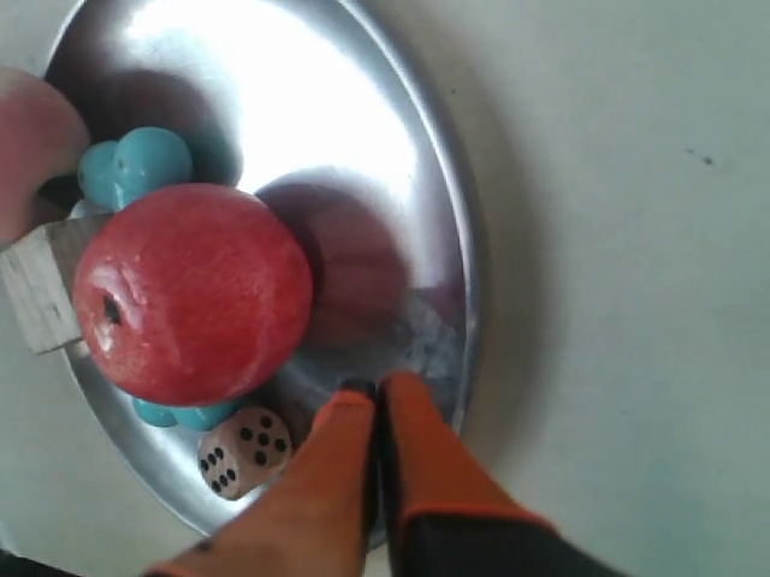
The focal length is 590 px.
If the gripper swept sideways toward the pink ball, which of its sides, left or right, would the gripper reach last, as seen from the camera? left
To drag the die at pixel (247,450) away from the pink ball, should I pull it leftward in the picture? no
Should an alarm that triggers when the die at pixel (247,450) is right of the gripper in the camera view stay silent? yes
